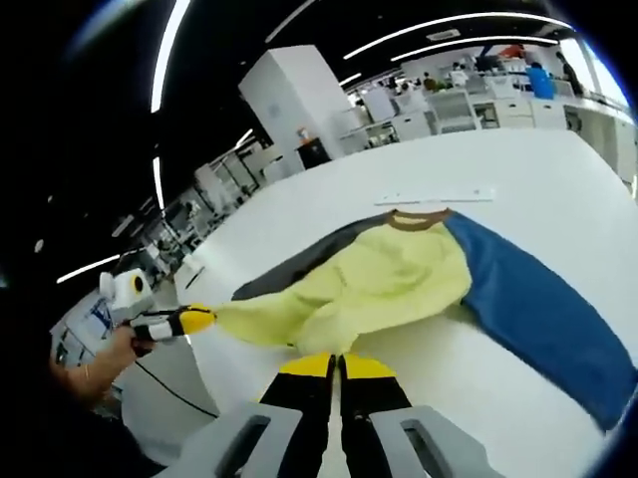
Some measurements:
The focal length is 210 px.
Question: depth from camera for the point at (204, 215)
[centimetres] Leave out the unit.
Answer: 440

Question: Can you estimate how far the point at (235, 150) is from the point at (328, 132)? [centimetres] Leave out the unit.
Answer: 351

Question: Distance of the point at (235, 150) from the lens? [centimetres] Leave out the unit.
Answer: 471

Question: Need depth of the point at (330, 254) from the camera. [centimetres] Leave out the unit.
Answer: 43

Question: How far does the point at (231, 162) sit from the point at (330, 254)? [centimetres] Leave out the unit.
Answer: 568

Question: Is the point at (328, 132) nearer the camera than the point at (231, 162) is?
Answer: Yes

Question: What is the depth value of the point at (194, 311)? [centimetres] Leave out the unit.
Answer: 23

